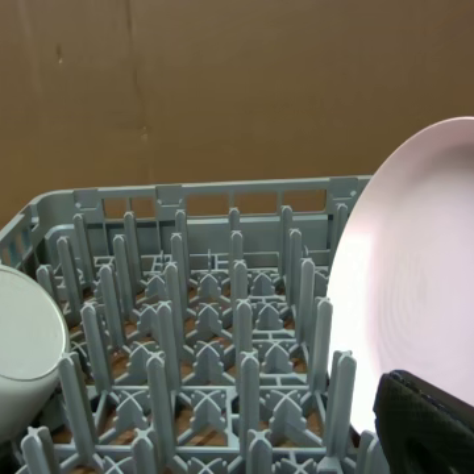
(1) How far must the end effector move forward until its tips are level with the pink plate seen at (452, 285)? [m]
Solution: 0.135m or so.
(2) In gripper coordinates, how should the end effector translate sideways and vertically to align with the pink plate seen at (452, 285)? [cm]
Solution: Shift 15.5cm right and 5.4cm down.
